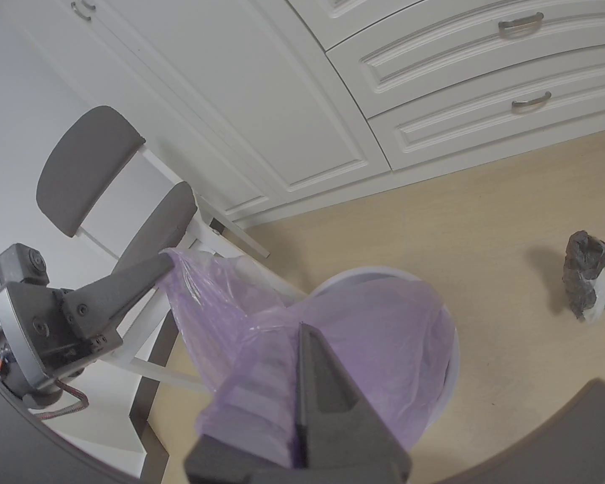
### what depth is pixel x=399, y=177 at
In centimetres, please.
60.4 centimetres

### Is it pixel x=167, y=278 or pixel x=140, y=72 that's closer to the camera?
Pixel x=167, y=278

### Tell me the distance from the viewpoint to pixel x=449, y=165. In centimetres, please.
52.0 centimetres

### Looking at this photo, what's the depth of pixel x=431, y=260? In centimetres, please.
47.5 centimetres

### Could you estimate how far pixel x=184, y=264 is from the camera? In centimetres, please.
12.6 centimetres

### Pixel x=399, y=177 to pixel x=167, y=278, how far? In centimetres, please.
64.5 centimetres

